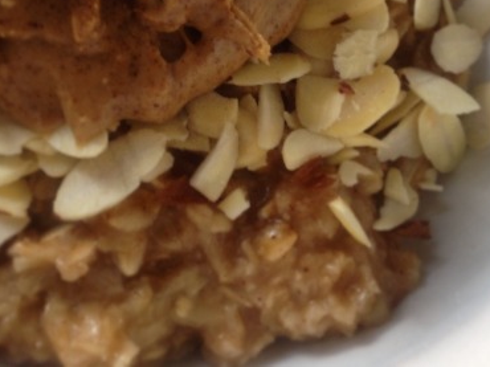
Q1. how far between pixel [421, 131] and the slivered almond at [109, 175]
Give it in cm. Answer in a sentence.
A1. The segment joining pixel [421, 131] and the slivered almond at [109, 175] has a length of 5.4cm.

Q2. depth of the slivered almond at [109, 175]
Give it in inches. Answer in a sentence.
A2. From the viewpoint of this photo, the slivered almond at [109, 175] is 8.1in away.

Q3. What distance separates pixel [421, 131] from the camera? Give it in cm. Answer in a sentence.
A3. Measured from the camera, pixel [421, 131] is 22.7cm away.

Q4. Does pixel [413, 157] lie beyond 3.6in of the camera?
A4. Yep.

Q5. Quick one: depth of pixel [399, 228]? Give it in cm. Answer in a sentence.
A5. From the viewpoint of this photo, pixel [399, 228] is 22.8cm away.

